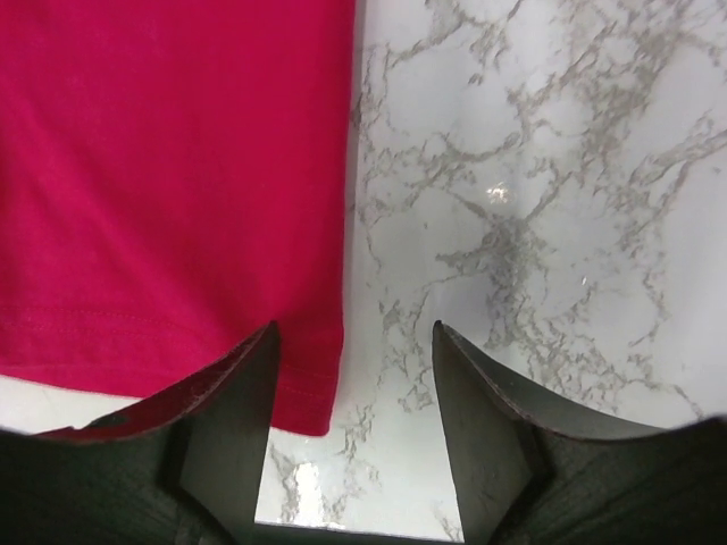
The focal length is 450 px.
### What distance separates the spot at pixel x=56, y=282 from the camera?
about 16.6 centimeters

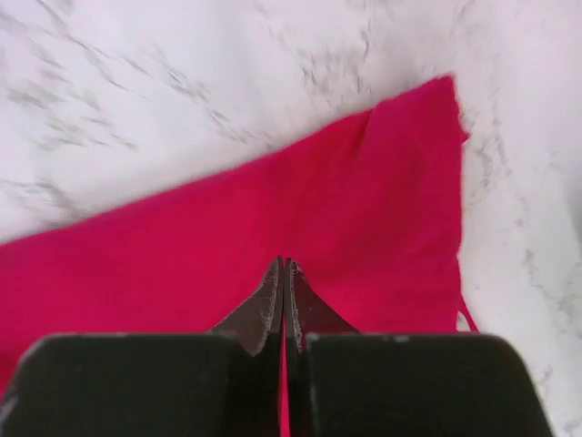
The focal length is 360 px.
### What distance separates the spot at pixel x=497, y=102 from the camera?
about 19.2 centimeters

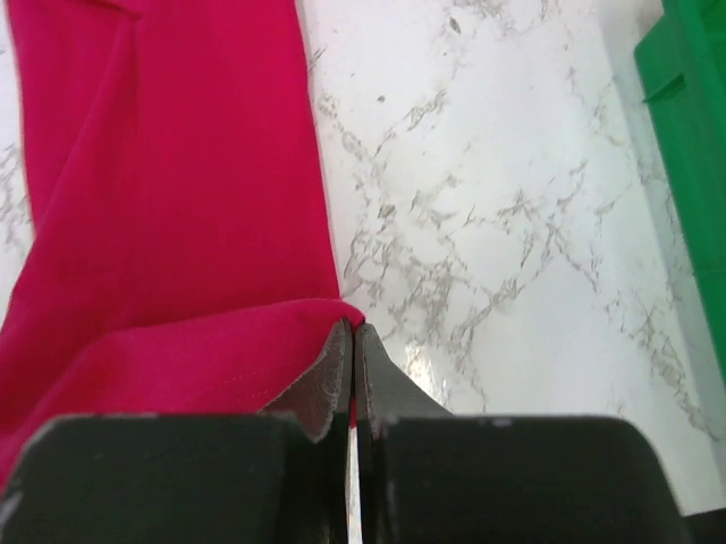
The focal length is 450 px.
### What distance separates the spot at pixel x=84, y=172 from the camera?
about 28.2 centimeters

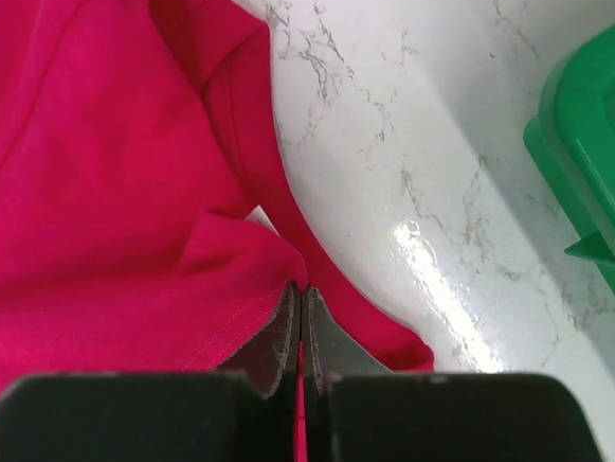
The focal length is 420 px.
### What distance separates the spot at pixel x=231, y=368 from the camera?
about 7.9 centimeters

